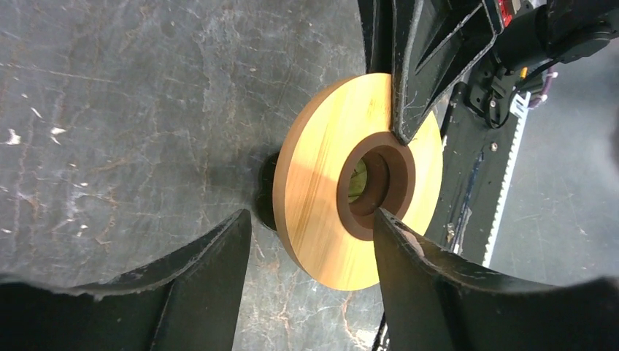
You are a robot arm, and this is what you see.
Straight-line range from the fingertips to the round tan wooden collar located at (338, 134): 41 mm.
